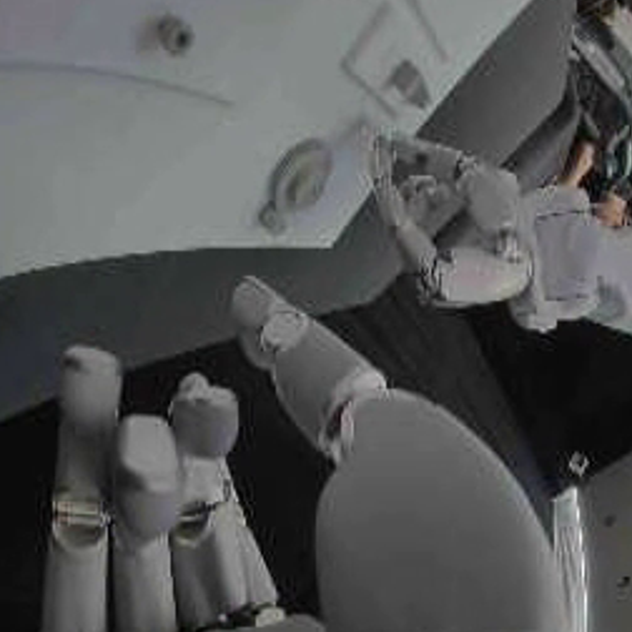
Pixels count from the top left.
Relative to the camera, point x=176, y=186 sits at a depth of 21.8 cm.
From the look of it, point x=264, y=126 is 23.3 cm from the camera.
The estimated depth of point x=91, y=307 from the camera is 23.7 cm.
Comparing point x=374, y=114 and point x=101, y=141, the more distant object is point x=374, y=114.
